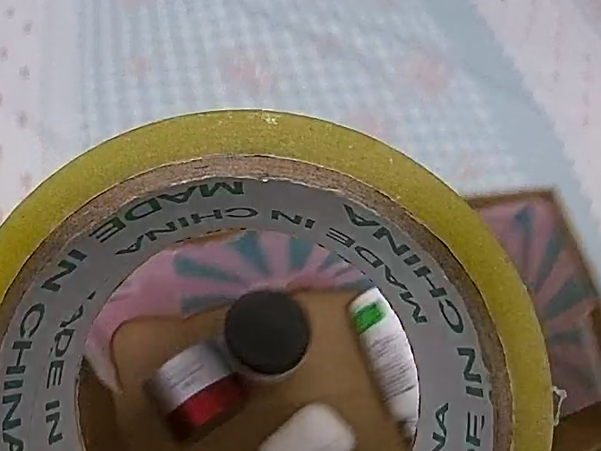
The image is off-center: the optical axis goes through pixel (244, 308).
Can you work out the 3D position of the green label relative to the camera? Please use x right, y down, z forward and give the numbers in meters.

[0.093, 0.054, 0.348]

